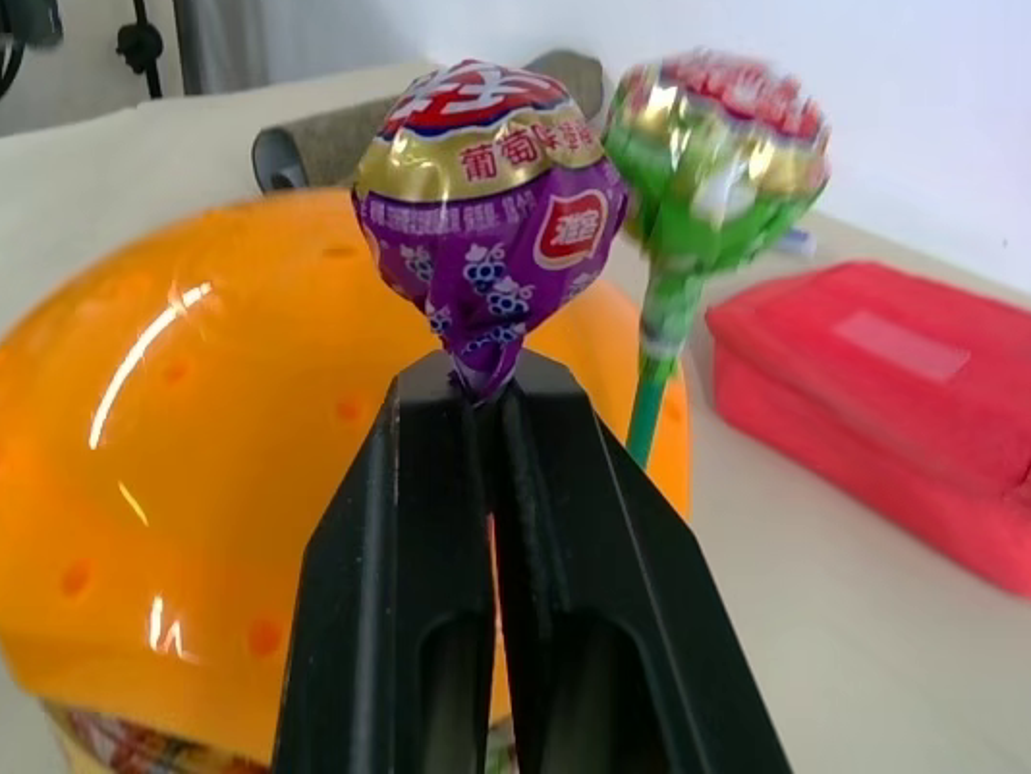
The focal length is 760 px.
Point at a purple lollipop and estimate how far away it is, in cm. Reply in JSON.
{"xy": [489, 217], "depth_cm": 7.3}
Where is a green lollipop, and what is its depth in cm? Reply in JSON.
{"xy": [713, 149], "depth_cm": 8.4}
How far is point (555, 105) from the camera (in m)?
0.080
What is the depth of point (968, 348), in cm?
44.6
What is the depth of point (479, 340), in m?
0.079
